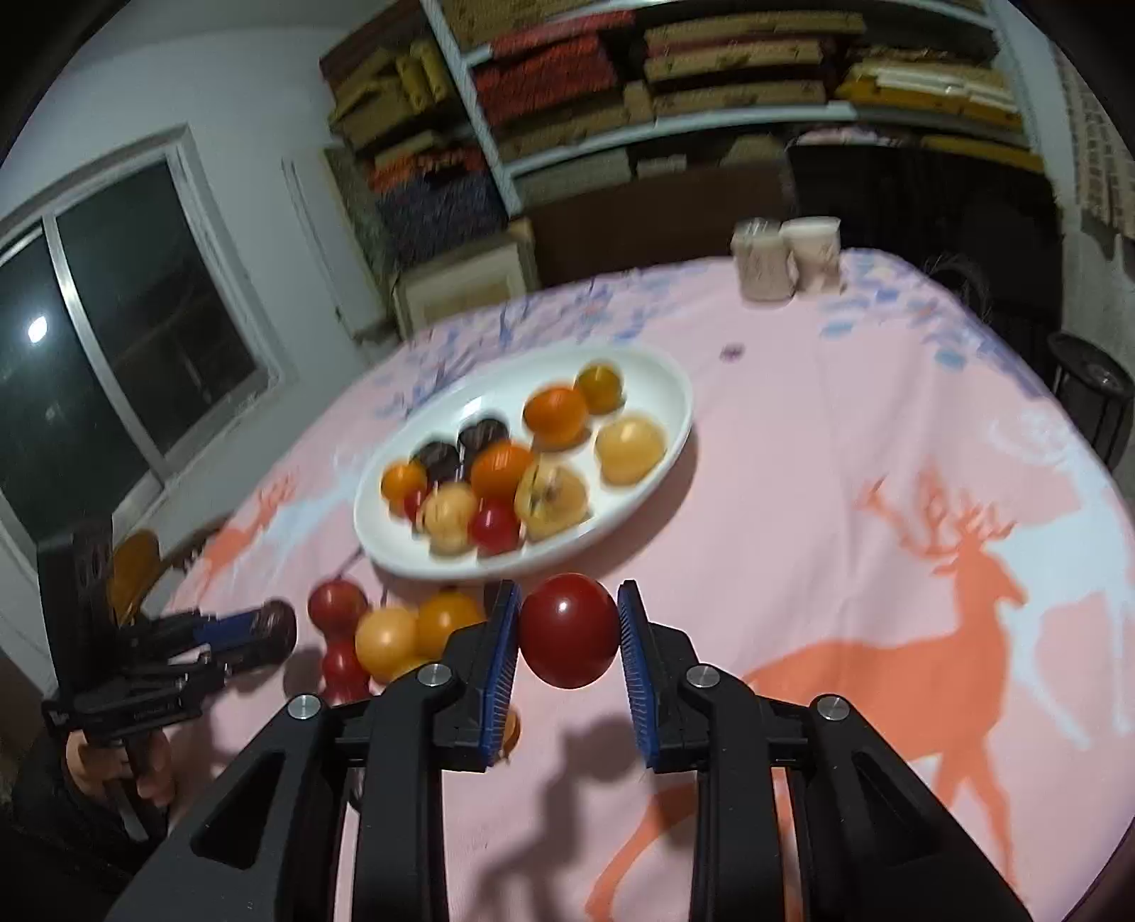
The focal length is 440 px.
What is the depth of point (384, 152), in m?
1.29
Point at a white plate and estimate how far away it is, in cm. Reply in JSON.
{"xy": [656, 389], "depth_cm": 31.3}
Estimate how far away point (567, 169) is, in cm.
116.5
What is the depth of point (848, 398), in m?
0.26
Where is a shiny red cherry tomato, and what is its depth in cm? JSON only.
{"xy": [494, 530], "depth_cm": 23.7}
